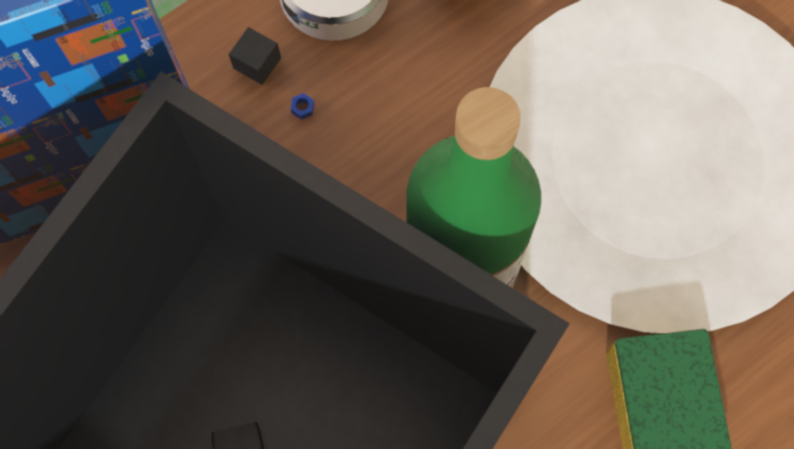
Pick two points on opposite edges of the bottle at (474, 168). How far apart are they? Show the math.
Real span ≈ 6.8 cm
Opposite edges: (434, 144), (539, 209)
Span in the image = √((539 - 434)² + (209 - 144)²) = 123 px
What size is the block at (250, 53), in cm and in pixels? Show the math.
Real span ≈ 3.3 cm
Opposite edges: (235, 44), (274, 67)
Span in the image = √((274 - 235)² + (67 - 44)²) = 45 px
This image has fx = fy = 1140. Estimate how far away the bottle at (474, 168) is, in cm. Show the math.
Distance = focal length × real span / span in the image = 1140 × 6.8 / 123 = 63.0 cm
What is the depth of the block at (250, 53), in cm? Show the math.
Distance = focal length × real span / span in the image = 1140 × 3.3 / 45 = 83.6 cm
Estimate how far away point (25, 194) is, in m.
0.77
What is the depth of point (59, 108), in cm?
67.7
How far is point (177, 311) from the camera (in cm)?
81.1
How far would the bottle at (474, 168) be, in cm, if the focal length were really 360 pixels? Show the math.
Distance = focal length × real span / span in the image = 360 × 6.8 / 123 = 19.9 cm
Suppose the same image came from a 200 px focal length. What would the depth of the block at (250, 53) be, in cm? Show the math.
Distance = focal length × real span / span in the image = 200 × 3.3 / 45 = 14.7 cm
